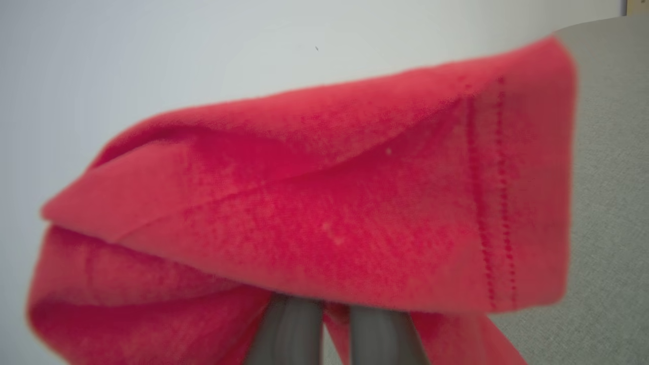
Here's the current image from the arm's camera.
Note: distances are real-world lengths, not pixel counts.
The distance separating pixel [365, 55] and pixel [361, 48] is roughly 1.8 cm.
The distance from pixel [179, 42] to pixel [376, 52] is 38.5 cm.
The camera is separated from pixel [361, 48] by 53.0 cm.
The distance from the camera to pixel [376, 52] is 54.7 cm.
